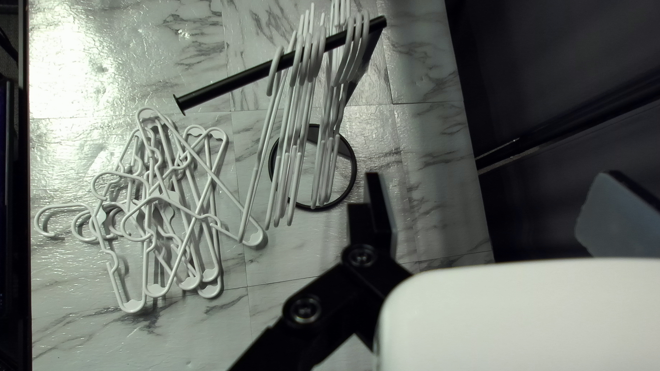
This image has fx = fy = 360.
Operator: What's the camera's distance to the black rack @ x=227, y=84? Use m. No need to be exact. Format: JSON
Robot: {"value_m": 0.31}
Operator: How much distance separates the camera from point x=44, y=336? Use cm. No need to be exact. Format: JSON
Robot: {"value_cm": 53}
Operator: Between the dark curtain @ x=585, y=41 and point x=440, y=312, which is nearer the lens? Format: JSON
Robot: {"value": "point x=440, y=312"}
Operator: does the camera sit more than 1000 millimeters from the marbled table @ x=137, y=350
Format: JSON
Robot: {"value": false}
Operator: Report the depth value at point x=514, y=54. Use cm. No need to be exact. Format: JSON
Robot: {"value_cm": 76}
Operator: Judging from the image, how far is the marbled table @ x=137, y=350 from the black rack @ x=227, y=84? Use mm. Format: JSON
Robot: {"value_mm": 458}
